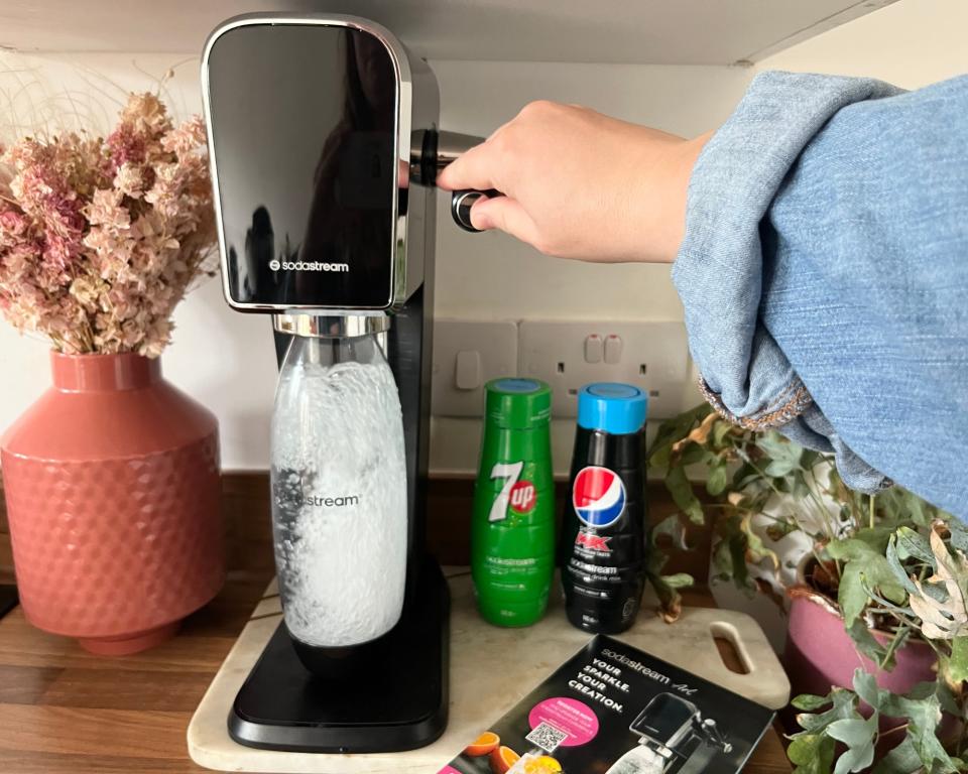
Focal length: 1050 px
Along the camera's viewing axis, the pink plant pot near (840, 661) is 0.776 metres out.
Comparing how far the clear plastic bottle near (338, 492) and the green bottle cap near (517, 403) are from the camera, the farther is the green bottle cap.
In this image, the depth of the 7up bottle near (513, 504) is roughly 0.812 metres.
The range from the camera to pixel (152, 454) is 0.772 metres.
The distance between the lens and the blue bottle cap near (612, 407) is 0.793 metres.
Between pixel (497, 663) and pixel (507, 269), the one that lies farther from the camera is pixel (507, 269).
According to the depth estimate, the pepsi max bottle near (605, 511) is 0.802 metres from the camera.
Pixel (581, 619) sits 0.828 metres from the camera.
